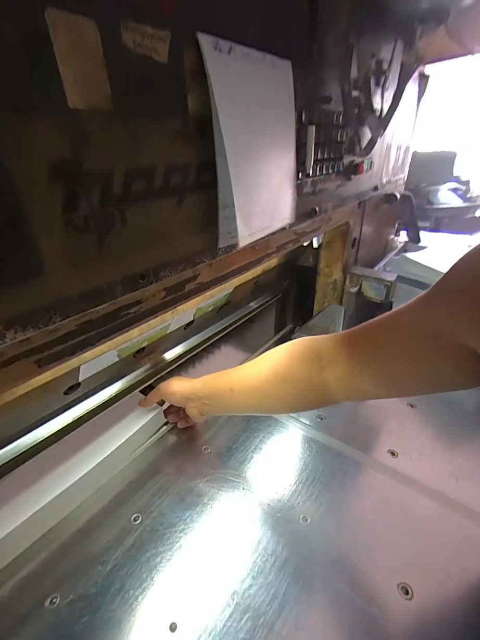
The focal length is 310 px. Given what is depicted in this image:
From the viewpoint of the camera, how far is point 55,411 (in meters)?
0.389

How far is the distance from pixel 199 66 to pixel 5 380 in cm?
26.4

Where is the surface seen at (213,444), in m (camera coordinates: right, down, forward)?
(-0.048, 0.230, 0.564)

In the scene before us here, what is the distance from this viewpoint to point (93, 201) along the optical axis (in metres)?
0.189

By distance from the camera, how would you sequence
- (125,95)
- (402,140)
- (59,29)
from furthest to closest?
(402,140)
(125,95)
(59,29)

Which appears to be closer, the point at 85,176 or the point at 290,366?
the point at 85,176

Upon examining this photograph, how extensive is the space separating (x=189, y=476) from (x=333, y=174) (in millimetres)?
520

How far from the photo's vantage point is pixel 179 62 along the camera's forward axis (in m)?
0.204

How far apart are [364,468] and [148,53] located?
583 millimetres

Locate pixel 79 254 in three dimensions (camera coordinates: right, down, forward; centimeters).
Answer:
(-10.1, -4.1, 19.2)

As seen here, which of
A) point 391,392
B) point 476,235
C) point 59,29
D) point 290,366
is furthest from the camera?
point 476,235

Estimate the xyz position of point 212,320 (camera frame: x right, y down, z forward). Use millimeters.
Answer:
(-53, 1, 589)

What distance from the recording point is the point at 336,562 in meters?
0.399

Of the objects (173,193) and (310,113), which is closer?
(173,193)

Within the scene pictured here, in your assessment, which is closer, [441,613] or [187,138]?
[187,138]

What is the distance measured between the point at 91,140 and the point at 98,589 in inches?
19.38

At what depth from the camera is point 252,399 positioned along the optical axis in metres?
0.444

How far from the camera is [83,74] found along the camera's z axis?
0.165 metres

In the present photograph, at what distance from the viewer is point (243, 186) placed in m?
0.267

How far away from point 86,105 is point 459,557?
1.972 ft

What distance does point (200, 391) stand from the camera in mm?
483

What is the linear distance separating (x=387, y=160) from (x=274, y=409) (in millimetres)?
667

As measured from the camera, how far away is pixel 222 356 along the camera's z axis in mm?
993
